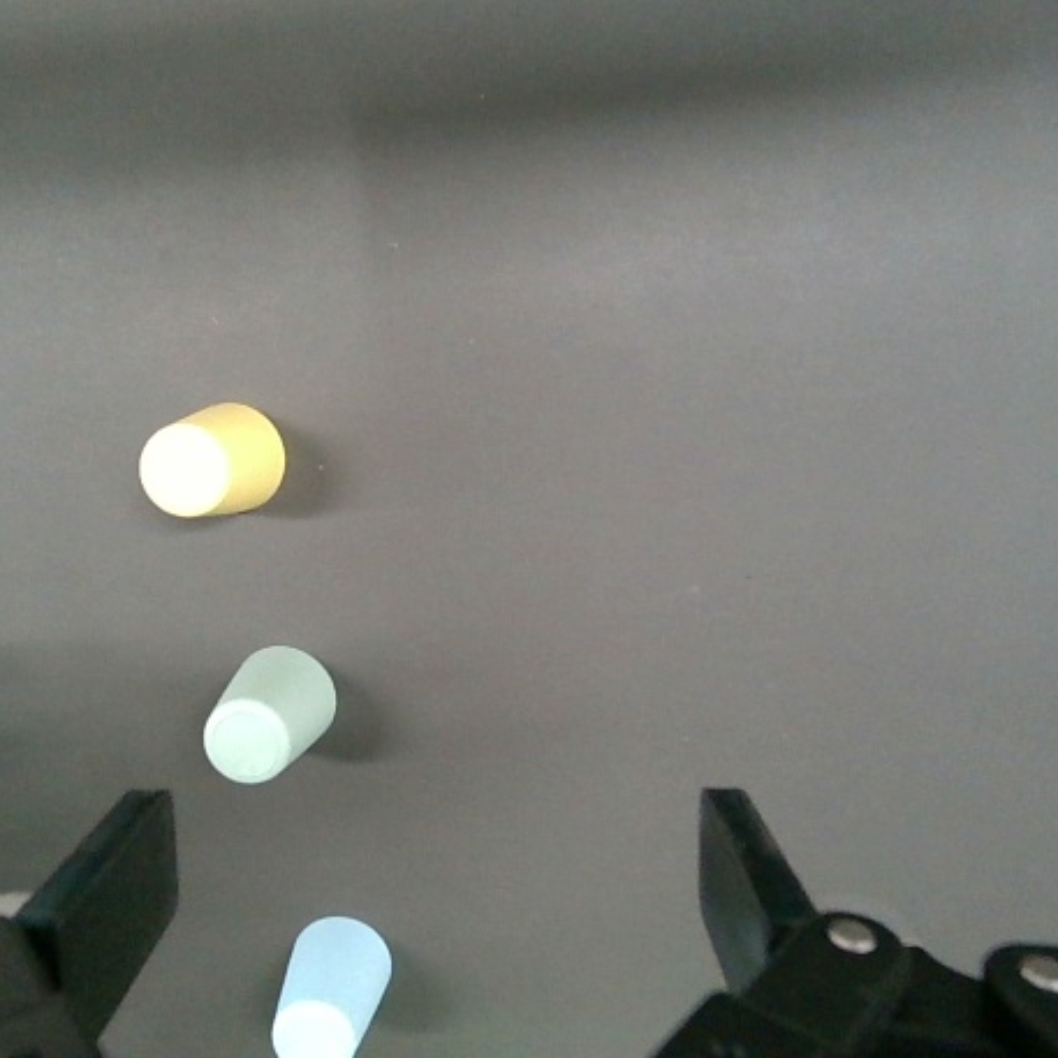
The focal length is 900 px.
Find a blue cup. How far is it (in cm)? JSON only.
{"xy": [332, 992], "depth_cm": 60.2}
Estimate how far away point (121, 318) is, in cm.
61.4
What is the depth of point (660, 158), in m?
0.574
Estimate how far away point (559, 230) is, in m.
0.585
